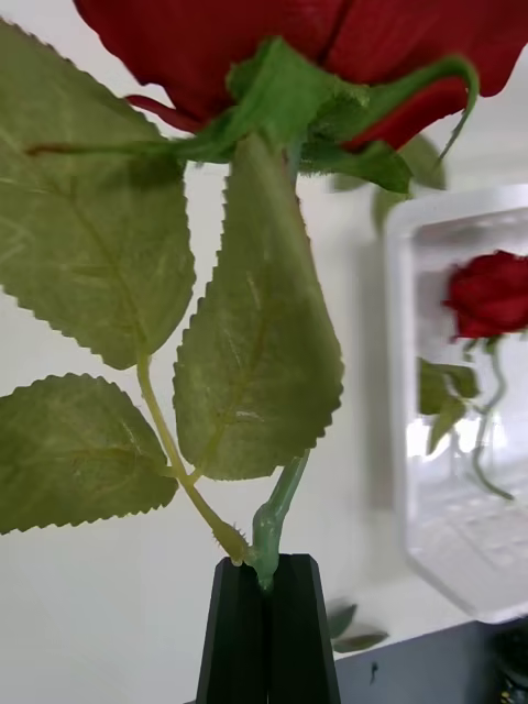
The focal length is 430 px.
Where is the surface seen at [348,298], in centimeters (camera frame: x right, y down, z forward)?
(7.9, -4.9, 38.3)

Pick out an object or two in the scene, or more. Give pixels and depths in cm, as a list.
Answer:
- red rose [491,297]: 33.5 cm

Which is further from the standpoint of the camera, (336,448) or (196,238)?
(336,448)

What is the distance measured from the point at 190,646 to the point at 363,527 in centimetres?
22.7

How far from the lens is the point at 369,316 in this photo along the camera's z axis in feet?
1.282

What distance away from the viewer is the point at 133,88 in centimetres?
30.5

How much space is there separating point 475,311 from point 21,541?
44.3 centimetres

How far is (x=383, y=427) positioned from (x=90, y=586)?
326 millimetres

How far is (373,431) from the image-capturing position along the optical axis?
0.428 m

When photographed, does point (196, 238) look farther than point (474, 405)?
No

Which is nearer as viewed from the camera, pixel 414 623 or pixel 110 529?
pixel 110 529

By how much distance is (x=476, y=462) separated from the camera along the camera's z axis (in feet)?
1.507

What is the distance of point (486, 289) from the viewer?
1.106 ft

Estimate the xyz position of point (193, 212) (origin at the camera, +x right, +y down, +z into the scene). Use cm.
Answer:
(-5.1, -11.0, 33.7)

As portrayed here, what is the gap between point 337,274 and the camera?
37.4cm

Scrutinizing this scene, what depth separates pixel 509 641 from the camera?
1.830 feet

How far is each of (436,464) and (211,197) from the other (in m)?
0.344

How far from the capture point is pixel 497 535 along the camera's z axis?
0.451 metres
